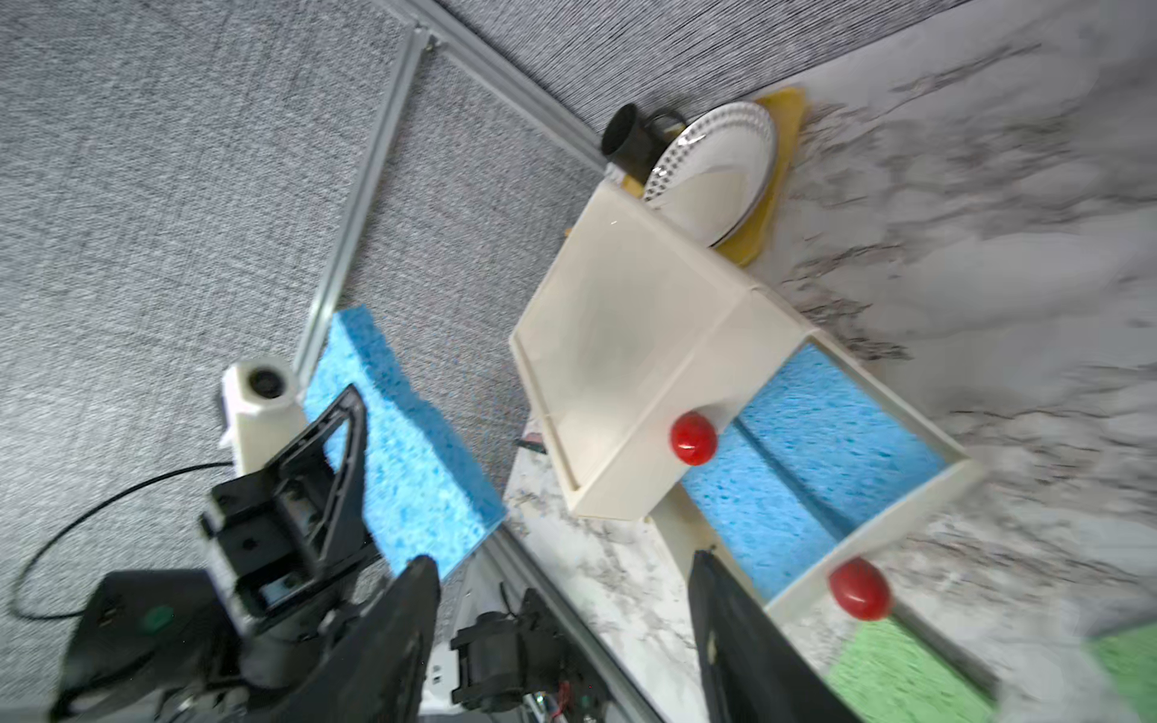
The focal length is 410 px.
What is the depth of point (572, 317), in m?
0.361
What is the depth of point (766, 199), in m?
0.482
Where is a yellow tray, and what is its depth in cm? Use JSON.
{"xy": [785, 103], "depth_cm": 50.4}
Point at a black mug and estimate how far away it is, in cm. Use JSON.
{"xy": [636, 139], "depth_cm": 59.2}
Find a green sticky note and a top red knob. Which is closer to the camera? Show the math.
Green sticky note: at (889, 679), depth: about 28.1 cm
Top red knob: at (693, 432), depth: about 25.3 cm
Comparison: 25.3 < 28.1
Closer to the camera: top red knob
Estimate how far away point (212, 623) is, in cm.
22.9
